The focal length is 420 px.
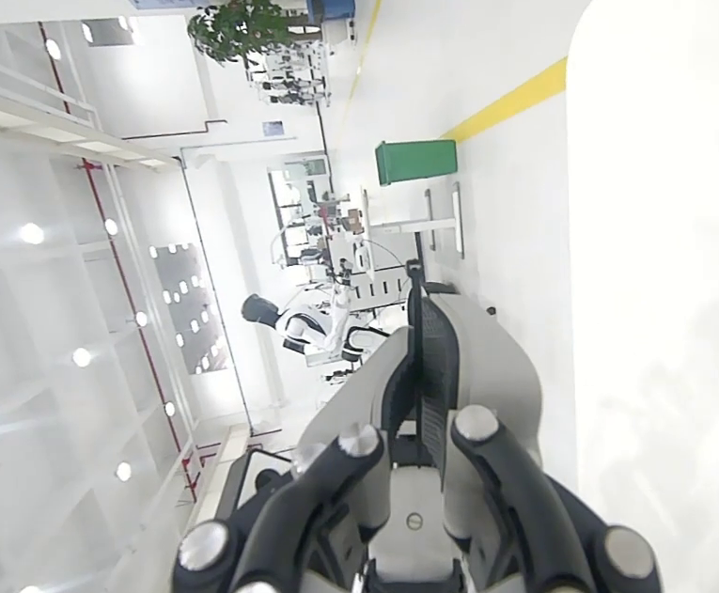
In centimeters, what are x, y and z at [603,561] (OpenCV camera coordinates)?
(3.9, 4.3, 6.0)

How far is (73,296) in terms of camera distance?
19.803ft

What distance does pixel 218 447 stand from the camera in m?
7.91

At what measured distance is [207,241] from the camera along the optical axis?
7457 millimetres

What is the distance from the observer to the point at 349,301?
9.568 feet

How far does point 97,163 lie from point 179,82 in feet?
6.07

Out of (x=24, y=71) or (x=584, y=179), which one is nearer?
(x=584, y=179)

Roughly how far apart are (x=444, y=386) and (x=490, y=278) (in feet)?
7.76

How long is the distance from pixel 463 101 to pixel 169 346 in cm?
663.8

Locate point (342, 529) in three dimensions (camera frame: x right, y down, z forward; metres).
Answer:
(-0.003, 0.045, 0.079)

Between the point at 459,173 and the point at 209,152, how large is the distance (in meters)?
5.72

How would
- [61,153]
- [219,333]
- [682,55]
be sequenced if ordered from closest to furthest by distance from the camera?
[682,55]
[61,153]
[219,333]

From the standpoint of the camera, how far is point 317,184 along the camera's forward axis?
23.557 feet

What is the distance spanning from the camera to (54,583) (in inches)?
180.15

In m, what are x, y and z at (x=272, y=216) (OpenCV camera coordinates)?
(-1.387, -1.303, 7.386)

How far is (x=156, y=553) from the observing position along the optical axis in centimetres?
608.2

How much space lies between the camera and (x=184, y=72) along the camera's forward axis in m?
6.88

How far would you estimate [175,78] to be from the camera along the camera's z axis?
6892 mm

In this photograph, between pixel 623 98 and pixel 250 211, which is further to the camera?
pixel 250 211

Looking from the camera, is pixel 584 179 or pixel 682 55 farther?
pixel 584 179

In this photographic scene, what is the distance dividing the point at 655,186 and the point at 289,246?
7054 millimetres

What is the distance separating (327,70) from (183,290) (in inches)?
165.16

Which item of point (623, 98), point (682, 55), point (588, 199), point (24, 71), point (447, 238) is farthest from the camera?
point (24, 71)
